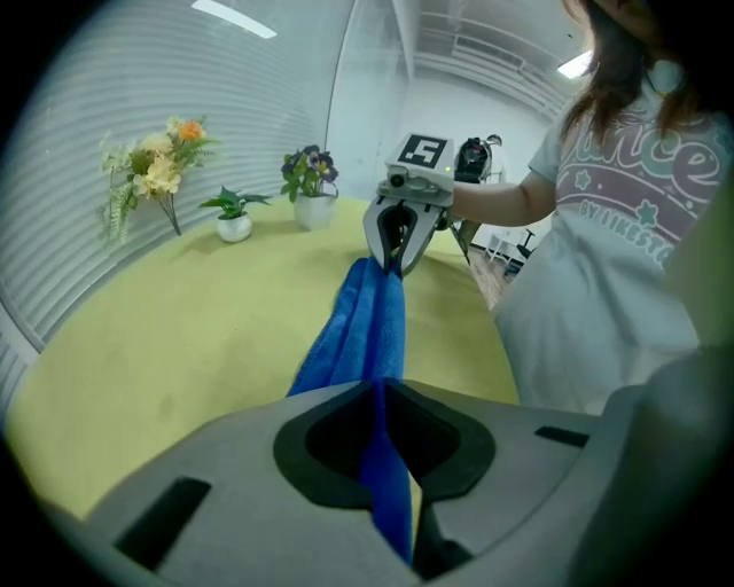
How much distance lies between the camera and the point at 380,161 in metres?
1.570

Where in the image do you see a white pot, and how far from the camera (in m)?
[314,212], 0.305 m

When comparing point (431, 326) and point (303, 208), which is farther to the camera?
point (303, 208)

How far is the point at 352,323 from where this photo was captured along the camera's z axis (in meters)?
0.152

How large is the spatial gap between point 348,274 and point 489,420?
7.94 inches

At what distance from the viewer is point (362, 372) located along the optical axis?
12.6 cm

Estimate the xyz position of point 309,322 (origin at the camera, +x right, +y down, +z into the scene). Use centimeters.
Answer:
(-6.0, 2.9, 16.0)

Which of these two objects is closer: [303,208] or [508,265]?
[303,208]

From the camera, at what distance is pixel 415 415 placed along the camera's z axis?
0.074 meters

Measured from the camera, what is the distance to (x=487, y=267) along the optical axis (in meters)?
2.427

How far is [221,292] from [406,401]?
215 mm

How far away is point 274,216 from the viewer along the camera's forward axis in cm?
36.7

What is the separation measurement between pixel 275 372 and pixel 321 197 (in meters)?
0.298

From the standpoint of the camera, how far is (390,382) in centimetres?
10.2

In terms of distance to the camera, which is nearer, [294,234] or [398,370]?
[398,370]

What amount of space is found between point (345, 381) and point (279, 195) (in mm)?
670

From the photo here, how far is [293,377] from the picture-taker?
0.117 metres

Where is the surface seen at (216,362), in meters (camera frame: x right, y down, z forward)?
(-0.126, 0.057, 0.108)
